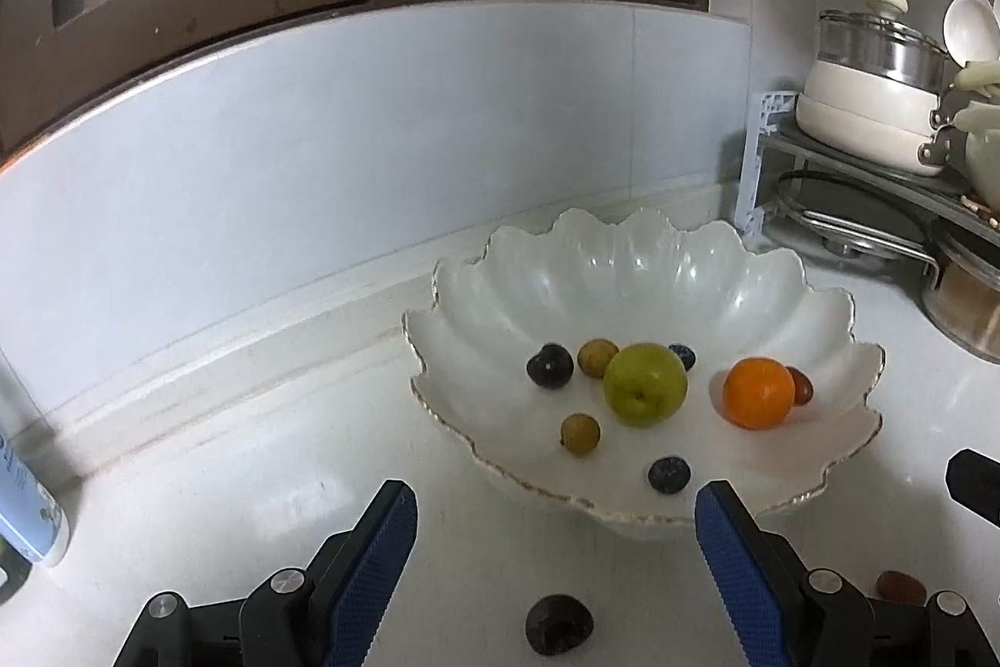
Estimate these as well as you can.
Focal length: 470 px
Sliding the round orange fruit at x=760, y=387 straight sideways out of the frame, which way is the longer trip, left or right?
left
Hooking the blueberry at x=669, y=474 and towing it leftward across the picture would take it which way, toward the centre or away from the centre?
toward the centre
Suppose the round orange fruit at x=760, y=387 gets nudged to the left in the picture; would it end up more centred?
yes
